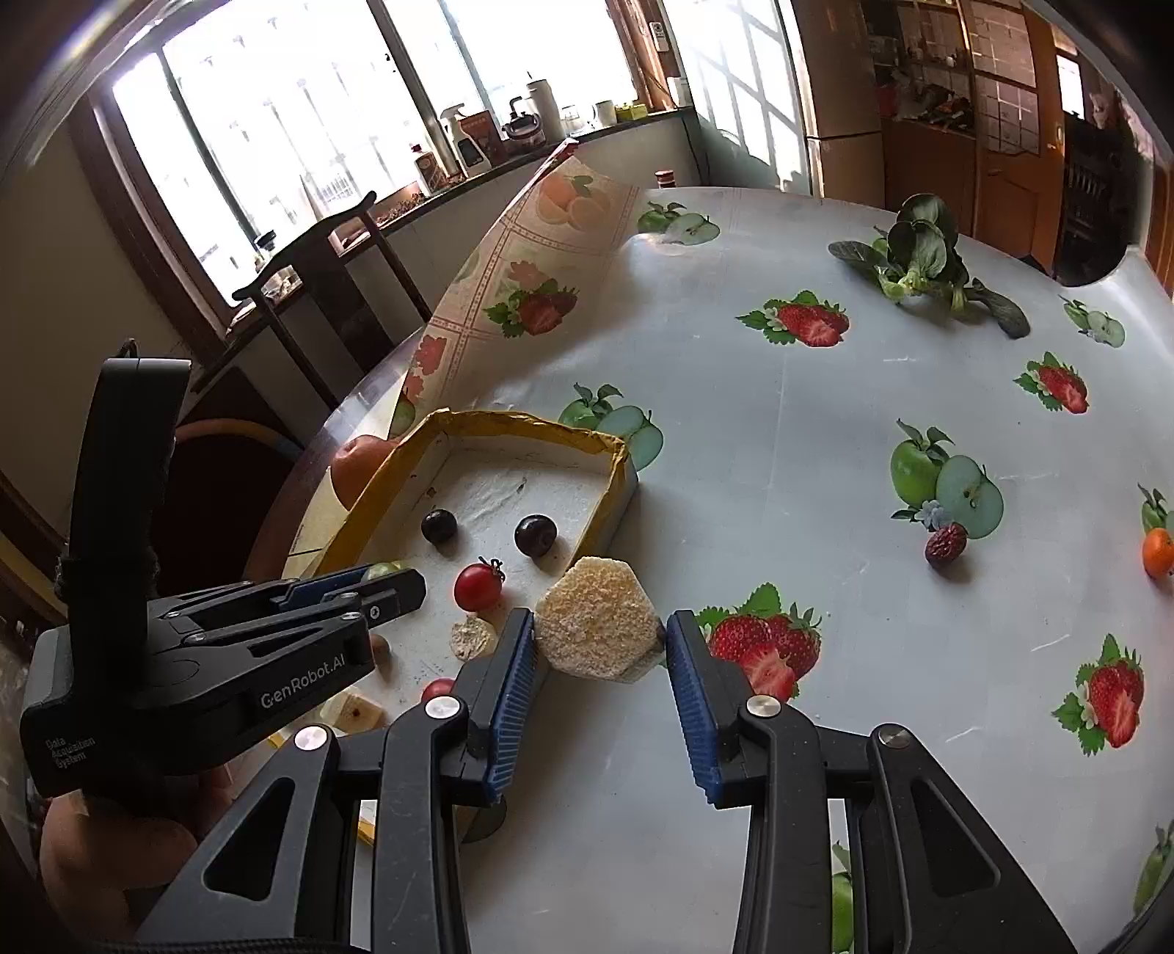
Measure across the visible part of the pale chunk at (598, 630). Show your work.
Physical size ≈ 3.5 cm
Endpoints: (598, 557), (598, 680)
Apparent size = 680 - 557 = 123 px
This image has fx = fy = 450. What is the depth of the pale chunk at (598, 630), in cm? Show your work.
Depth = focal length * physical size / apparent size = 450 * 3.5 / 123 = 12.8 cm
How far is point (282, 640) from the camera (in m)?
0.099
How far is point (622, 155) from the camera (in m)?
1.224
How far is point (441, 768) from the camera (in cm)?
6.4
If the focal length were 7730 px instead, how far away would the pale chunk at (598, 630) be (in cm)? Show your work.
Depth = focal length * physical size / apparent size = 7730 * 3.5 / 123 = 220.0 cm
